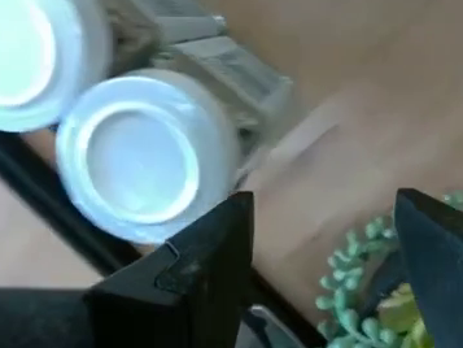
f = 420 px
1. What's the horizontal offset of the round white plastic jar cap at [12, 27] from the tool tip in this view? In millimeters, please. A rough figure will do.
left: 74 mm
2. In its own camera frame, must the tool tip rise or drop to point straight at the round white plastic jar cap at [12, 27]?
up
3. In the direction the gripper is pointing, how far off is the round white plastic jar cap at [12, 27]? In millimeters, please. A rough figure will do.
5 mm
